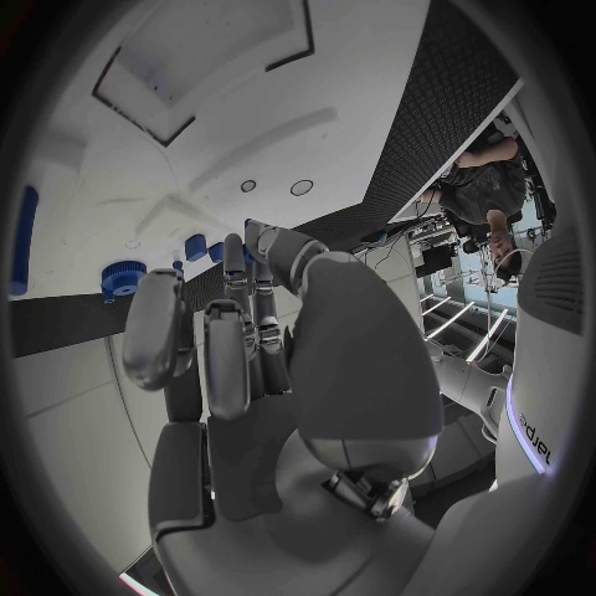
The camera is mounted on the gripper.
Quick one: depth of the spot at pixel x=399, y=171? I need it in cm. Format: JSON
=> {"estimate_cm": 16.9}
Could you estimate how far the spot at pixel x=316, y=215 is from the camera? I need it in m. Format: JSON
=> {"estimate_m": 0.226}
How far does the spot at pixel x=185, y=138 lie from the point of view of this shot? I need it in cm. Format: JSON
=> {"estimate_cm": 6.3}
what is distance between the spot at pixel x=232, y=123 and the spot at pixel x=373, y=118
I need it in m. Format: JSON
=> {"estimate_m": 0.096}
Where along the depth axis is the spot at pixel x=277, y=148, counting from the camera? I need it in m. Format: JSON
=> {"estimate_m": 0.094}
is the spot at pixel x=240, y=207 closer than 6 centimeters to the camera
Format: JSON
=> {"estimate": false}
